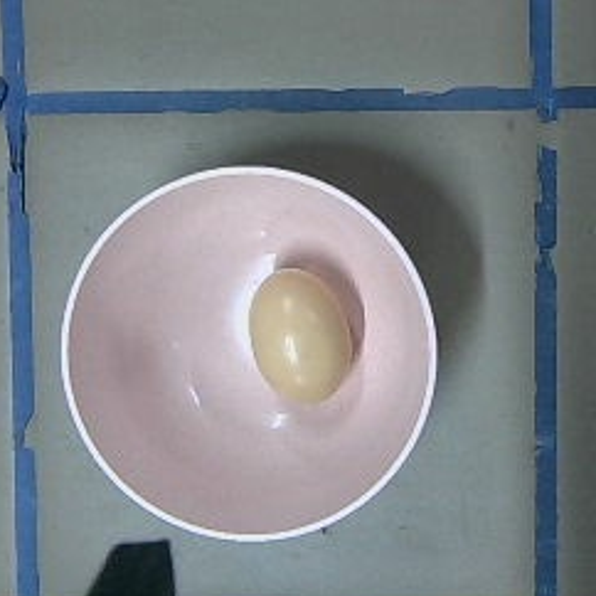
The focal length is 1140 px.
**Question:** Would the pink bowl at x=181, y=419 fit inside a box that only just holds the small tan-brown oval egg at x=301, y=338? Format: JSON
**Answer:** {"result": "no"}

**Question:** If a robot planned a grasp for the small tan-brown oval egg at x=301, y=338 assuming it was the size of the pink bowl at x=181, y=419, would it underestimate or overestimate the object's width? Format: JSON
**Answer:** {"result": "overestimate"}

